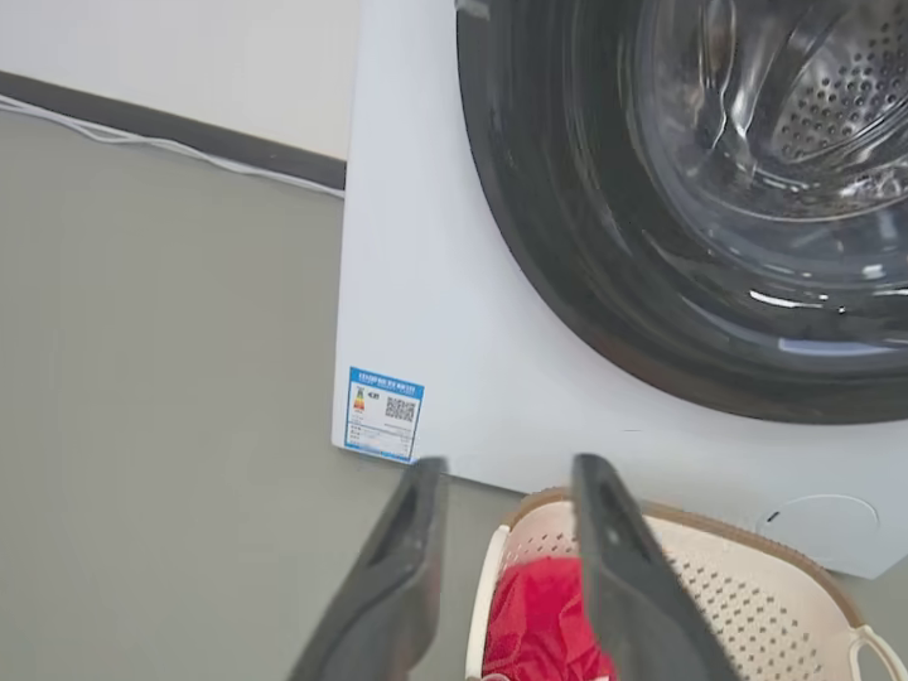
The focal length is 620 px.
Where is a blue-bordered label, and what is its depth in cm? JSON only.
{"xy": [384, 399], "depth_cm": 60.1}
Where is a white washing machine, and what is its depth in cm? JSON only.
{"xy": [798, 201], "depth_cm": 45.0}
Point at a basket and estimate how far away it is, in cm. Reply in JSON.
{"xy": [781, 617], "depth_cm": 52.9}
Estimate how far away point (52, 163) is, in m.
0.888
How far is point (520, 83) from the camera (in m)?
0.373
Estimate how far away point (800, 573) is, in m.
0.495
